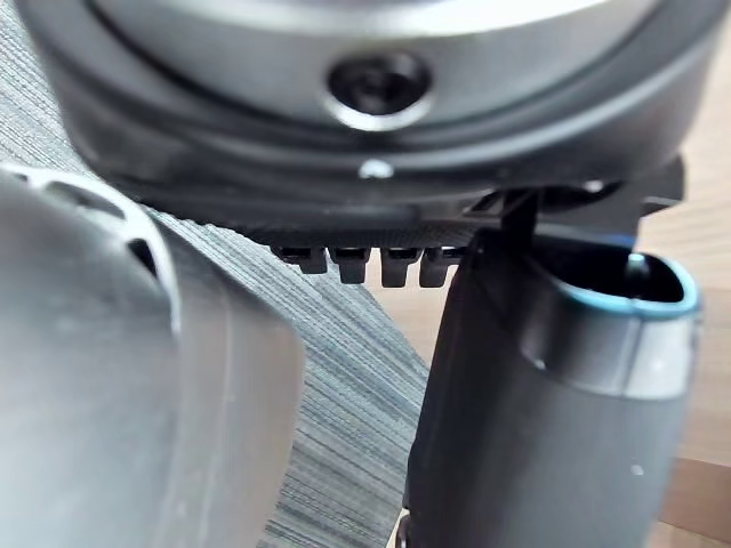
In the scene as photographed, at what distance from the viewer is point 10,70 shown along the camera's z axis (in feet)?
1.156

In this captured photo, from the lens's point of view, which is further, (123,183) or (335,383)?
(335,383)

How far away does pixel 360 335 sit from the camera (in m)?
0.588

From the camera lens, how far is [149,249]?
0.214 ft

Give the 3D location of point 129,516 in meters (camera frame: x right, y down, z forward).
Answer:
(-0.036, 0.032, 0.049)

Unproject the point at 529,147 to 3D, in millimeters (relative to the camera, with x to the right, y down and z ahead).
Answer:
(20, -20, 46)

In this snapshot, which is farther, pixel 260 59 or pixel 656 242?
pixel 656 242

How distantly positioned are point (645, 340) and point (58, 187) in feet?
0.304

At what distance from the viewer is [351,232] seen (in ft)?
0.243

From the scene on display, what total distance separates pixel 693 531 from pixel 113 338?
26.26 inches

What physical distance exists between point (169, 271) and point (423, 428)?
60mm

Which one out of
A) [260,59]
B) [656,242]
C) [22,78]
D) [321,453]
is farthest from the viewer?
[321,453]

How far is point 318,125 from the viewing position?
1.78 inches

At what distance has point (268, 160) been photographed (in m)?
0.047

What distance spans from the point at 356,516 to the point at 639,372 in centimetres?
64.7

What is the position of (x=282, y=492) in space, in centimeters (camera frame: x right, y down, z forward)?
(-14.4, 29.1, 50.6)

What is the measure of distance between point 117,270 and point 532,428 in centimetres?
7.3

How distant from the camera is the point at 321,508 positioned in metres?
0.539

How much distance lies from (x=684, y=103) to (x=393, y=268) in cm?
9.6

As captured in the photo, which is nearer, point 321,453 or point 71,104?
point 71,104

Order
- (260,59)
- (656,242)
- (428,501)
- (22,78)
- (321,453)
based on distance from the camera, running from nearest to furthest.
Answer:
(260,59), (428,501), (656,242), (22,78), (321,453)

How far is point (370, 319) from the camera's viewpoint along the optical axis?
60.2 centimetres

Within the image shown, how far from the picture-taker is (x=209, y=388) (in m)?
0.066
